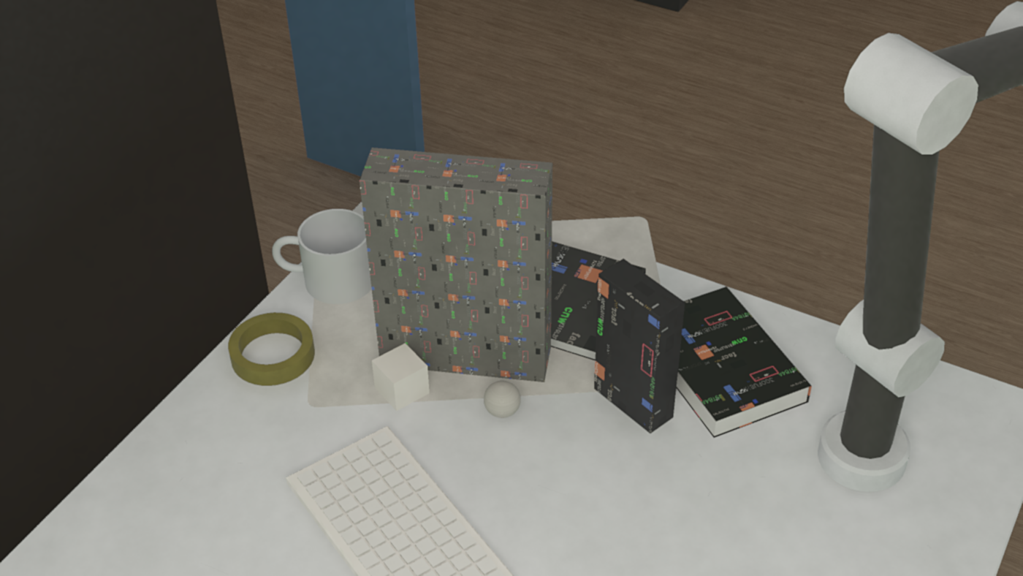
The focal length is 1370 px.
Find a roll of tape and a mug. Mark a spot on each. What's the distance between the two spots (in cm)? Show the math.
Roll of tape: at (274, 370), depth ≈ 160.7 cm
Mug: at (331, 270), depth ≈ 168.4 cm
Gap in the image plane ≈ 13.1 cm
Depth gap = 168.4 - 160.7 = 7.7 cm
Total distance = sqrt(gap in the image plane^2 + depth gap^2) = sqrt(13.1^2 + 7.7^2) = 15.2 cm
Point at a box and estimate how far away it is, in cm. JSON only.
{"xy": [637, 344], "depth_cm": 149.2}
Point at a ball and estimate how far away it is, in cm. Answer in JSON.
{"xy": [502, 399], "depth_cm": 155.1}
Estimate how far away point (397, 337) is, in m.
1.605
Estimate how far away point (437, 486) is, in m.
1.490
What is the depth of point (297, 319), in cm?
166.9
